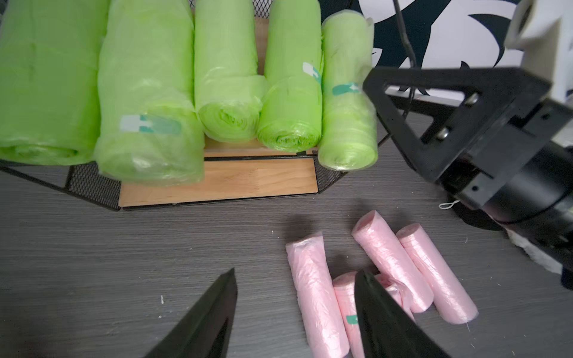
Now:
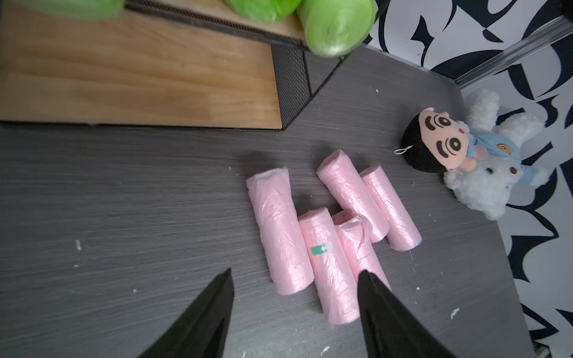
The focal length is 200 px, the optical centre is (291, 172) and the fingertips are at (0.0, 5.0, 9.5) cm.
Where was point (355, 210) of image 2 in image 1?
[393, 276]
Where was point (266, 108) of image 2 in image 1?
[304, 175]
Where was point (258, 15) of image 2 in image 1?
[285, 150]
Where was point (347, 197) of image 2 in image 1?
[383, 262]
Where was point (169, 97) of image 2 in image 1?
[226, 176]
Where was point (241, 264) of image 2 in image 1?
[281, 324]
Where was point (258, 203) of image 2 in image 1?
[295, 269]
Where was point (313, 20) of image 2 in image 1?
[324, 151]
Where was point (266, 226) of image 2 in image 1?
[303, 293]
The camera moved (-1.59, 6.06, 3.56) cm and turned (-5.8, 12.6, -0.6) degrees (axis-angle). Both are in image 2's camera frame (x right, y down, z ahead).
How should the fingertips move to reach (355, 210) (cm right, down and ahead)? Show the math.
In image 1: (393, 276)
Lens distortion: small, but non-square pixels can throw off triangulation
Depth ~ 30.2 cm
Right of the camera ~ 9.6 cm
Down from the camera ~ 5.3 cm
Offset = (right, down, depth) - fingertips = (9.6, 5.3, 30.2) - (0.0, 5.0, 9.5) = (9.6, 0.3, 20.7) cm
Would the fingertips close on that exact spot? no
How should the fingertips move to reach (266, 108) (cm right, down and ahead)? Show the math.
In image 1: (304, 175)
Lens distortion: small, but non-square pixels can throw off triangulation
Depth ~ 30.1 cm
Right of the camera ~ -3.8 cm
Down from the camera ~ -9.0 cm
Offset = (right, down, depth) - fingertips = (-3.8, -9.0, 30.1) - (0.0, 5.0, 9.5) = (-3.8, -14.0, 20.6) cm
Would the fingertips close on that exact spot? no
